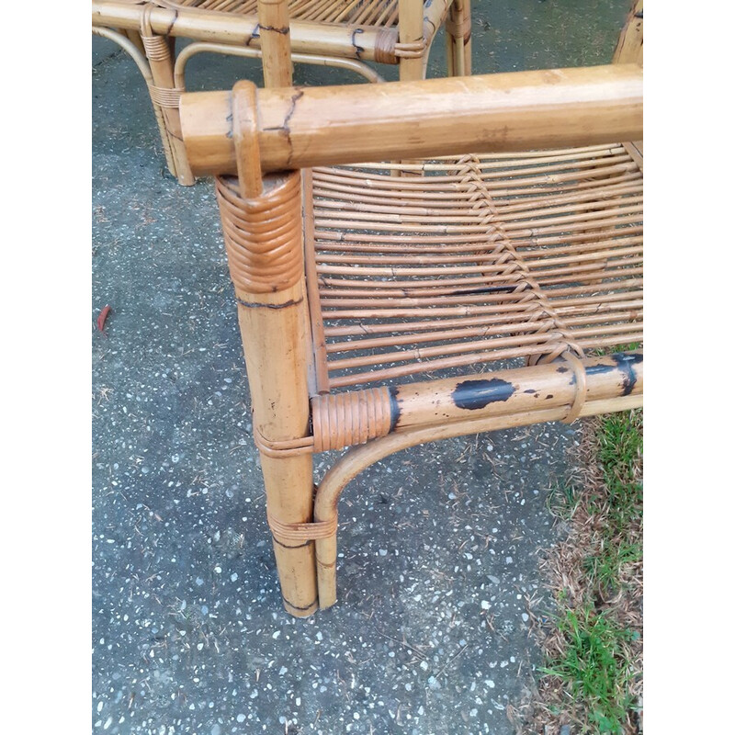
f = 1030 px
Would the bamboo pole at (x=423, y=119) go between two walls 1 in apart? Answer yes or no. no
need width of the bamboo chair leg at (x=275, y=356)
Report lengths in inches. Probably around 2.3 in.
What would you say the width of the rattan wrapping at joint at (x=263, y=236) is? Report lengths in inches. Just about 2.5 in.
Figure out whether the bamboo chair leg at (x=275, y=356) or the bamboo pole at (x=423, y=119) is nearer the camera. It looks like the bamboo pole is nearer.
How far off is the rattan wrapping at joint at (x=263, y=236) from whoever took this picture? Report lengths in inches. About 33.2 in.
